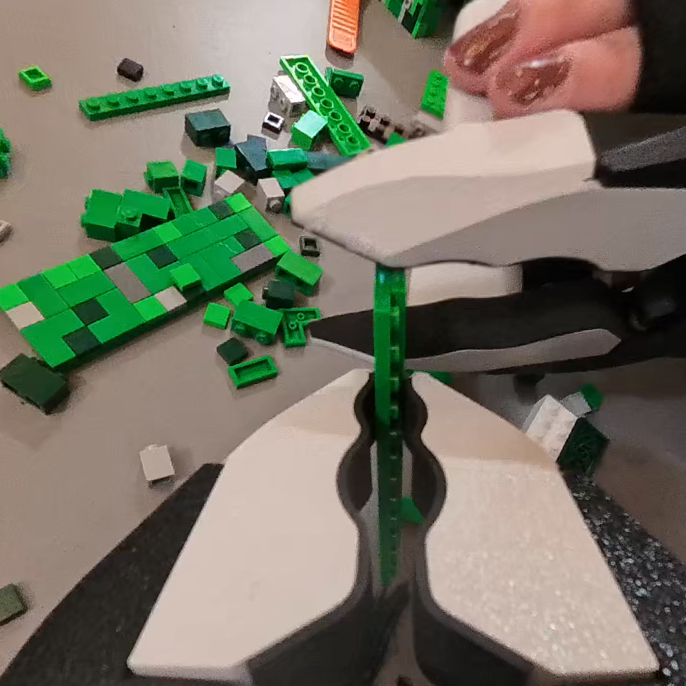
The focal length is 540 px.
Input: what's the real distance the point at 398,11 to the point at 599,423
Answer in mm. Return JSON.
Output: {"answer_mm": 266}
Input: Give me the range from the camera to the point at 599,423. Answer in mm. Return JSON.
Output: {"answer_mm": 229}
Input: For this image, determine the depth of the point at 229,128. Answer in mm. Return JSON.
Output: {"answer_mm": 247}
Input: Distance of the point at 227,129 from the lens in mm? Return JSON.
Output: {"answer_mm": 248}
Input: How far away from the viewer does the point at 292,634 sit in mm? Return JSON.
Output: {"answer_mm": 63}
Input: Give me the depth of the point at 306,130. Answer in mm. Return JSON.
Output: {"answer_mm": 259}
